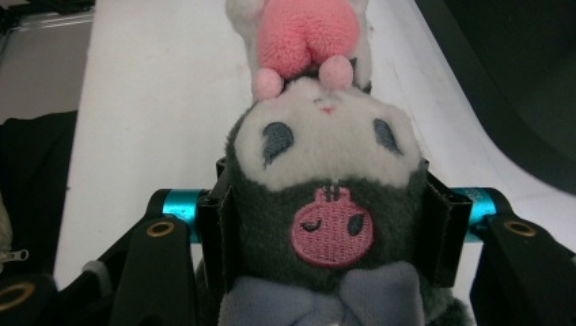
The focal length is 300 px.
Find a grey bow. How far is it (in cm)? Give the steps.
Location: (376, 300)
Opposite edges: (227, 294), (419, 294)
Size in the image = 419 - 227 = 192 px
Actual size ≈ 4.2 cm
Depth = focal length · actual size / size in the image = 300 · 4.2 / 192 = 6.6 cm
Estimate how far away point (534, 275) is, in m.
0.055
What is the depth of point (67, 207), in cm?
21.1
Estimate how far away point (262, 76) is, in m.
0.068
